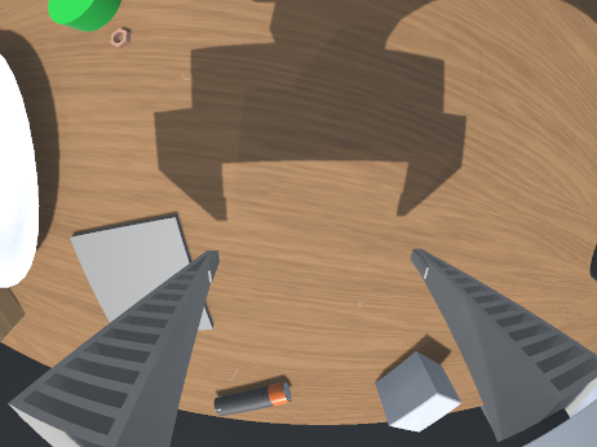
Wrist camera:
<question>If I want the fingers aimed exactly at the nut, how do I shift them without going forward? (Unit: centimeters) Just the number. Use signs: + is right and down.</question>
<answer>(-10.0, -11.0)</answer>
<question>If I want the fingers aimed exactly at the block at x=416, y=393, how do I shift them without going forward? (Unit: centimeters) Just the number. Count right and down as positive.</question>
<answer>(8.7, 12.0)</answer>
<question>If I want the fingers aimed exactly at the cylinder, how do I shift them without going forward? (Unit: centimeters) Just the number. Positive means right and down.</question>
<answer>(-11.3, -13.2)</answer>
<question>If I want the fingers aimed exactly at the battery, how do I shift them without going forward? (Unit: centimeters) Just the number. Use signs: + is right and down.</question>
<answer>(-3.9, 14.1)</answer>
<question>If I want the fingers aimed exactly at the tile at x=133, y=261, how do I shift them without going forward? (Unit: centimeters) Just the number. Count right and down as positive.</question>
<answer>(-10.9, 1.7)</answer>
